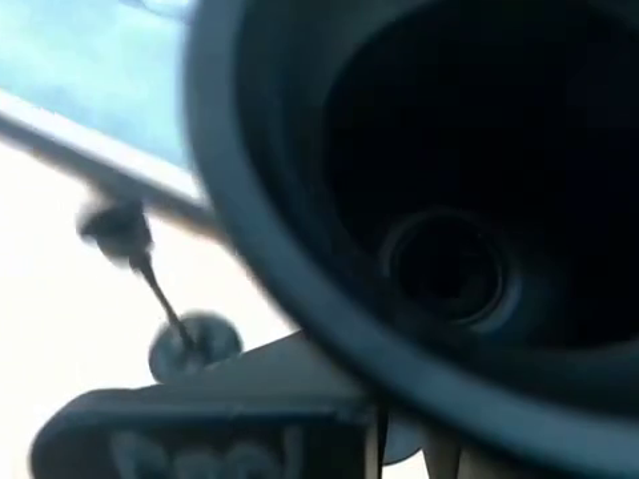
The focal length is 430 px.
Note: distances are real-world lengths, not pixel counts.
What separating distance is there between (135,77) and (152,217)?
1.751 metres

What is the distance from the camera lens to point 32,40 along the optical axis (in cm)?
202.0

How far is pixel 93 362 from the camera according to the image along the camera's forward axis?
32.8 centimetres

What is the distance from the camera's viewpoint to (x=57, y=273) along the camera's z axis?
36.9 centimetres

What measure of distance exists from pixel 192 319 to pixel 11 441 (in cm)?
13.4

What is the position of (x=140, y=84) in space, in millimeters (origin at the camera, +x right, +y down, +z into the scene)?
(-746, -650, 1866)

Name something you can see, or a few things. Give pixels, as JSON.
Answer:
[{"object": "dark round hollow", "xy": [459, 200]}]

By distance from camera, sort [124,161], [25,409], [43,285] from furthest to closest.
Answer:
[124,161]
[43,285]
[25,409]

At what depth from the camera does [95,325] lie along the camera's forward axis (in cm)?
34.4

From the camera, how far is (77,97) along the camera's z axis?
1.817 metres

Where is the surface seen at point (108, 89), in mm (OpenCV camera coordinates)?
(-867, -618, 1847)

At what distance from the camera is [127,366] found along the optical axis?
0.326 m

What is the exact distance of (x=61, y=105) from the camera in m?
1.788

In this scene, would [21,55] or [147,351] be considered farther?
[21,55]

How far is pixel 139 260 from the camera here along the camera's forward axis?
0.671 ft

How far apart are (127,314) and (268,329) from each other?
111 millimetres

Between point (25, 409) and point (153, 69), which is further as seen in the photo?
point (153, 69)

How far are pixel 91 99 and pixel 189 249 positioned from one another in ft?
5.710
